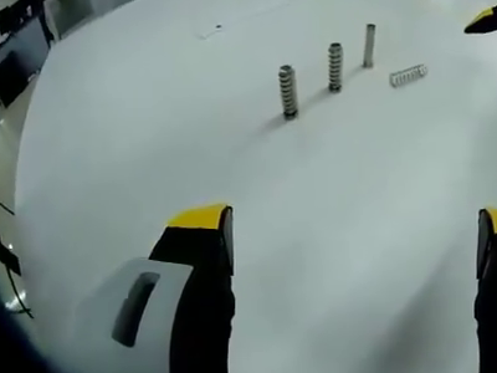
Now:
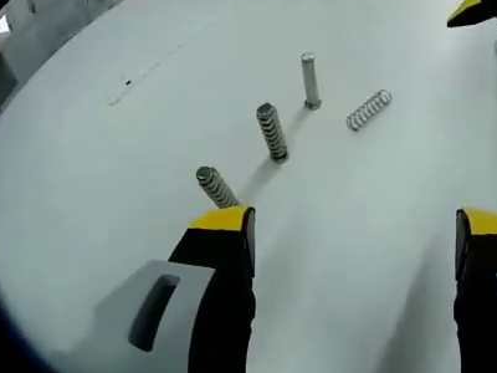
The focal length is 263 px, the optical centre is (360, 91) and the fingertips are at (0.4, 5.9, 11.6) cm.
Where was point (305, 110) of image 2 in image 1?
[360, 67]
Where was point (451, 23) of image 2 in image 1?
[468, 29]
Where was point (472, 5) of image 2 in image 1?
[486, 16]
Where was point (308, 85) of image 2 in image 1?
[367, 47]
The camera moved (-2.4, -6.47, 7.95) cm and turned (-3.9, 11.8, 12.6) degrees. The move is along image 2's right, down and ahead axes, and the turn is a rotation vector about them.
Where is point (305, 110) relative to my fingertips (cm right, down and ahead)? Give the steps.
Match in image 1: (360, 67)
Lens distortion: small
Corrected for the turn = (360, 67) rotated by (3.9, -11.8, -12.6) degrees = (298, 55)
Parallax in y = 55 - 110 = -55 px
Pixels from centre = 55 - 91 = -36 px
Depth = (focal length * move down - pixels from centre * move ahead) / parallax = (263 * (-6.47) - (-36) * 7.95) / (-55) = (-1701.61 - (-286.2)) / (-55) = -1415.41 / (-55) = 25.7 cm
Right of the camera ~ -5.5 cm
Down from the camera ~ 1.8 cm
From the fingertips = (right, down, depth) - fingertips = (-5.5, 1.8, 25.7) - (0.4, 5.9, 11.6) = (-5.9, -4.1, 14.1) cm
Between the fingers? no
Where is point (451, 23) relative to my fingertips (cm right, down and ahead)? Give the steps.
Match in image 1: (468, 29)
Lens distortion: too large to triangulate
Depth ~ 26.8 cm
Right of the camera ~ 9.9 cm
Down from the camera ~ -7.4 cm
From the fingertips = (right, down, depth) - fingertips = (9.9, -7.4, 26.8) - (0.4, 5.9, 11.6) = (9.5, -13.3, 15.2) cm
Between the fingers? no
